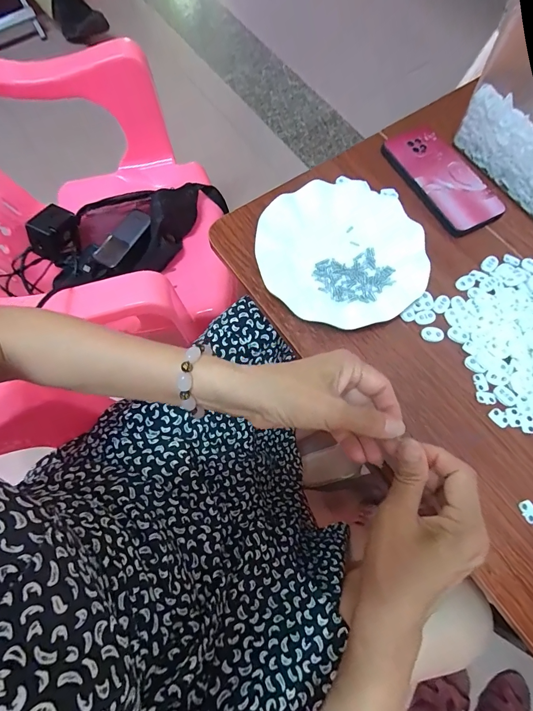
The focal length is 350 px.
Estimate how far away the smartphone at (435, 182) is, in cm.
44.6
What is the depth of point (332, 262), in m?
0.386
